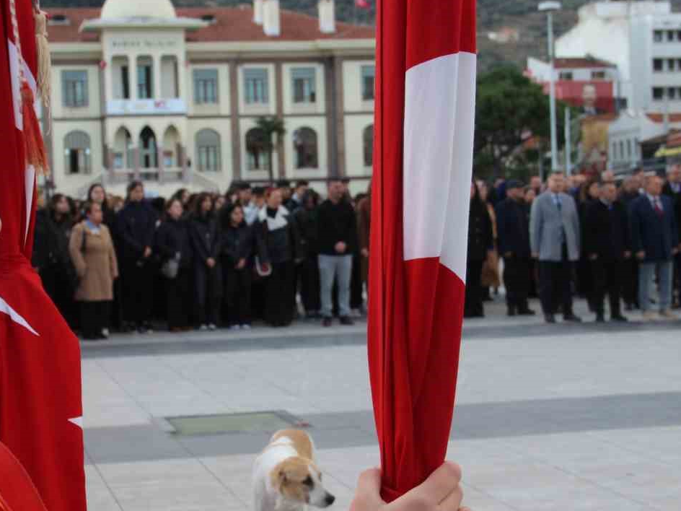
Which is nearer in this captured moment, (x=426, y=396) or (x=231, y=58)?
(x=426, y=396)

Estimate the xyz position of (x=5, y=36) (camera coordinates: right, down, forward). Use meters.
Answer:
(-0.78, -0.51, 2.86)

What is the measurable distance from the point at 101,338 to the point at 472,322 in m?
4.81

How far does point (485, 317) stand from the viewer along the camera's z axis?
1701 centimetres

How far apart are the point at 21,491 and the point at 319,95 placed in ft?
243

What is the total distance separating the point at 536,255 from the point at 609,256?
3.13ft

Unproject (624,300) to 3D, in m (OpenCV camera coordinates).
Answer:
(3.73, 0.59, 16.53)

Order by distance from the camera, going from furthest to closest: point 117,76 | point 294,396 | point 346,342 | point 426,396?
1. point 117,76
2. point 346,342
3. point 294,396
4. point 426,396

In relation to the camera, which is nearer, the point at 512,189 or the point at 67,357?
the point at 67,357

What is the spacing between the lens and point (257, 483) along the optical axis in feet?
17.7

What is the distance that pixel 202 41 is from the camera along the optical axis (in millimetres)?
74216

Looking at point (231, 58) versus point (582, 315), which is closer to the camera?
point (582, 315)

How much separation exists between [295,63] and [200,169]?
28.2ft

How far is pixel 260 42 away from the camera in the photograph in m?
74.1

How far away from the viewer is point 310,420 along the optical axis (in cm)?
892

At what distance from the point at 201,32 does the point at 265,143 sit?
25.4 ft

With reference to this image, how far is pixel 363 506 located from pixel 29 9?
1.85m

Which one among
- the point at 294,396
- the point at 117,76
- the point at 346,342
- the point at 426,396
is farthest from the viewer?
the point at 117,76

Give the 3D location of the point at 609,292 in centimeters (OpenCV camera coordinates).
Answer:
(334, 46, 1563)

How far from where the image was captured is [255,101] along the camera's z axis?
7490cm

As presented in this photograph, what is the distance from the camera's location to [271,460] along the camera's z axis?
5.40 metres

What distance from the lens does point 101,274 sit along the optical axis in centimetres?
1493

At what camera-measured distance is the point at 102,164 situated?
7293 cm
